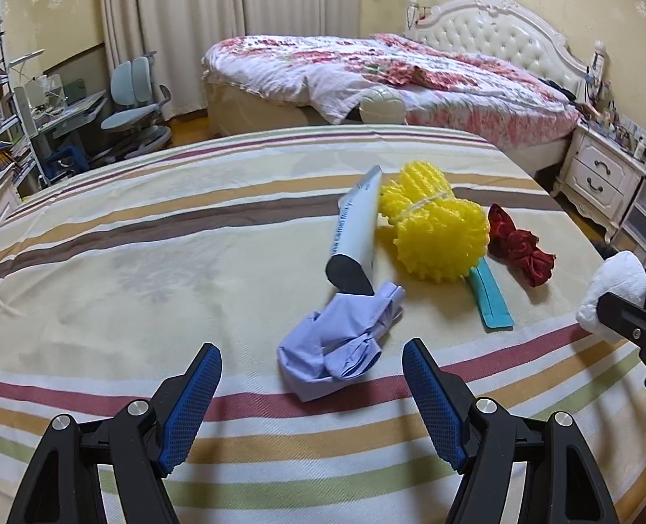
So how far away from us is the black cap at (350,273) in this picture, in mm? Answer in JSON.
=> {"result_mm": 146}
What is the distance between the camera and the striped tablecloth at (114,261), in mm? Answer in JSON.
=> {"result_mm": 180}
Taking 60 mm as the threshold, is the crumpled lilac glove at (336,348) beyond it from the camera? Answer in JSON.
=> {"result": true}
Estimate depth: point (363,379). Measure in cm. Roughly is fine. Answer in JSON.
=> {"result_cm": 13}
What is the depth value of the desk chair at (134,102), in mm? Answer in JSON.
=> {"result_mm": 1699}
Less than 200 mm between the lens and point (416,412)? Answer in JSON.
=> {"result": true}
